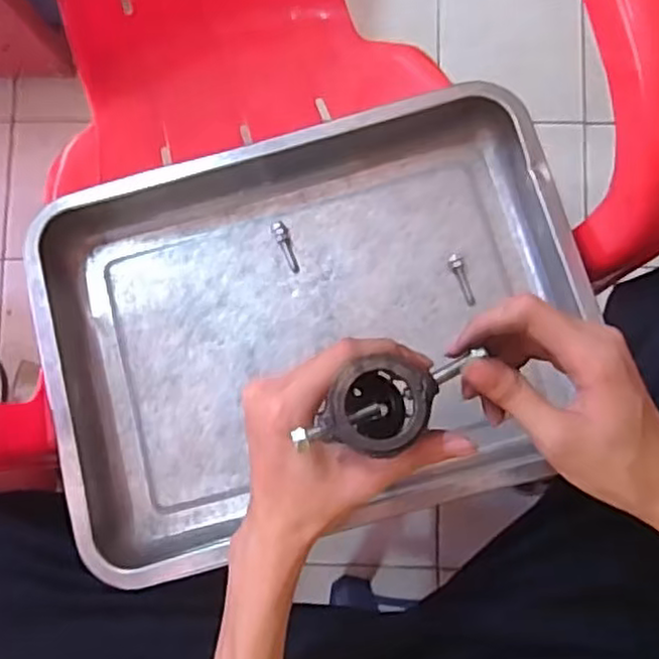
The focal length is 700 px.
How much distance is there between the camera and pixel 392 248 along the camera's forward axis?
55.3 centimetres

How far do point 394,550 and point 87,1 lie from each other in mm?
722

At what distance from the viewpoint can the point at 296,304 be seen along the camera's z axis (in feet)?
1.804

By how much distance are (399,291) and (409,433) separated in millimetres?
217

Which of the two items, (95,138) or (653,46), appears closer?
(653,46)

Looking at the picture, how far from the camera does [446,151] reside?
56.3 cm

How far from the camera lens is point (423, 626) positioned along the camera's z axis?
1.779ft

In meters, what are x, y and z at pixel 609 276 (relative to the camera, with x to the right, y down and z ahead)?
(0.200, -0.038, 0.500)

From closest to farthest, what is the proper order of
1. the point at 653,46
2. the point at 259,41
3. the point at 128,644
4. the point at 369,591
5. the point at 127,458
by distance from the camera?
the point at 653,46, the point at 128,644, the point at 127,458, the point at 259,41, the point at 369,591

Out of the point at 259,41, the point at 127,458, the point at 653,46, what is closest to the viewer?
the point at 653,46

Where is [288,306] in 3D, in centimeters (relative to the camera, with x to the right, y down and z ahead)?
(-3.2, -1.8, 55.0)

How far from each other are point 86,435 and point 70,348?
2.62 inches

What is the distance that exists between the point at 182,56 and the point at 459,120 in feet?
0.774

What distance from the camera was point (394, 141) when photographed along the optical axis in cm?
55.8

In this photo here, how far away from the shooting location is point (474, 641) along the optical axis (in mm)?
527

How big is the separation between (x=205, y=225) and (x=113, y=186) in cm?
7.5

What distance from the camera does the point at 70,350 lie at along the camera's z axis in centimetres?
52.2

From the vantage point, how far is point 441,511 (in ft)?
3.051

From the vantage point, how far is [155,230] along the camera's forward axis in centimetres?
56.8

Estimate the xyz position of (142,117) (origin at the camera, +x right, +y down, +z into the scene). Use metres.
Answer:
(-0.159, -0.180, 0.596)

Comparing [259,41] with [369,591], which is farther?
[369,591]

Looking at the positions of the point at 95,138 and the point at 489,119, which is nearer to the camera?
the point at 489,119

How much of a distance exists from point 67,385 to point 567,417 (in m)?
0.348
